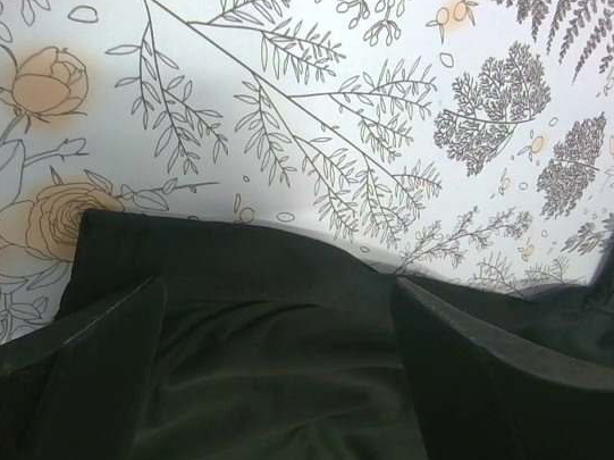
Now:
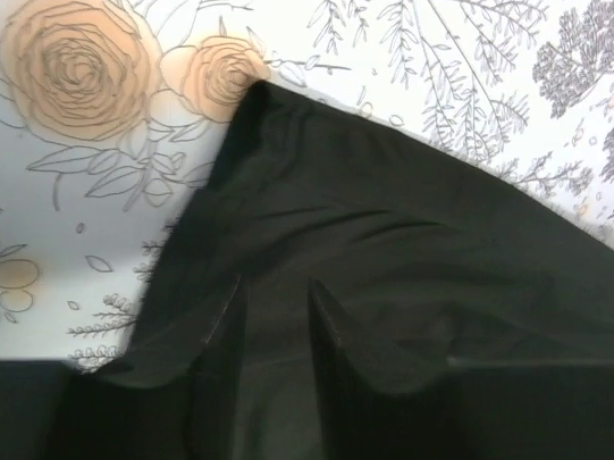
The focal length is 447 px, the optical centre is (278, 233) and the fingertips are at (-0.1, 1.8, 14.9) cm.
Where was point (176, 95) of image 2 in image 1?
[21, 248]
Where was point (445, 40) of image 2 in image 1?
[322, 132]
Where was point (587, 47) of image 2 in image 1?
[492, 104]
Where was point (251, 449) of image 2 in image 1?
out of view
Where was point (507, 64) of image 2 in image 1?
[402, 138]
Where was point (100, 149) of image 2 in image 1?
out of view
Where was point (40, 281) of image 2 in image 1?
out of view
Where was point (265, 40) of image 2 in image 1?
[108, 177]
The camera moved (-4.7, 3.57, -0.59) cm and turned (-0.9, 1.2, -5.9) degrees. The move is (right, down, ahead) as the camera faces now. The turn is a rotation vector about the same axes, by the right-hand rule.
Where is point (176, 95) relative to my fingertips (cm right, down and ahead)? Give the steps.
Same point in image 1: (21, 248)
Lens distortion: small
Without the rotation = (21, 248) rotated by (0.9, -1.2, 5.9) degrees = (9, 214)
Disparity in x = 9 − 176 = -167 px
Pixels from centre = 9 − 278 = -269 px
Depth = (focal length × move right − pixels from centre × move ahead) ÷ disparity = (447 × (-4.7) − (-269) × (-0.59)) ÷ (-167) = (-2100.9 − 158.71) ÷ (-167) = -2259.61 ÷ (-167) = 13.5 cm
Right of the camera = (x − centre x) × depth ÷ focal length = (176 − 278) × 13.5 ÷ 447 = -3.1 cm
Down from the camera = (y − centre y) × depth ÷ focal length = (95 − 233) × 13.5 ÷ 447 = -4.2 cm
Offset = (right, down, depth) − fingertips = (-3.1, -4.2, 13.5) − (-0.1, 1.8, 14.9) = (-3.0, -6.0, -1.4) cm
Would the fingertips close on that exact spot? no
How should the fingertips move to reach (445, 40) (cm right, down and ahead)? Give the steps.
Same point in image 1: (322, 132)
Lens distortion: small
Without the rotation = (322, 132) rotated by (0.9, -1.2, 5.9) degrees = (323, 129)
Disparity in x = 323 − 445 = -122 px
Pixels from centre = 323 − 278 = 45 px
Depth = (focal length × move right − pixels from centre × move ahead) ÷ disparity = (447 × (-4.7) − 45 × (-0.59)) ÷ (-122) = (-2100.9 − (-26.55)) ÷ (-122) = -2074.35 ÷ (-122) = 17.0 cm
Right of the camera = (x − centre x) × depth ÷ focal length = (445 − 278) × 17.0 ÷ 447 = 6.4 cm
Down from the camera = (y − centre y) × depth ÷ focal length = (40 − 233) × 17.0 ÷ 447 = -7.3 cm
Offset = (right, down, depth) − fingertips = (6.4, -7.3, 17.0) − (-0.1, 1.8, 14.9) = (6.5, -9.1, 2.1) cm
Would the fingertips close on that exact spot? no
